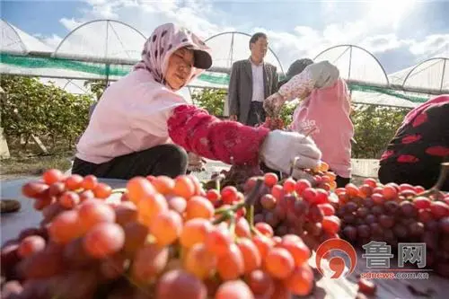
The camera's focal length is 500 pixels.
Side to side, the width of the grape bunch seen at (297, 210) is about 16cm.
The physical width of the white glove seen at (289, 151) comes out to 13cm.
Relative to the camera, the patterned sleeve seen at (215, 136) sits at a depth of 168cm.
At full length, the grape bunch seen at (297, 210) measures close to 26cm.
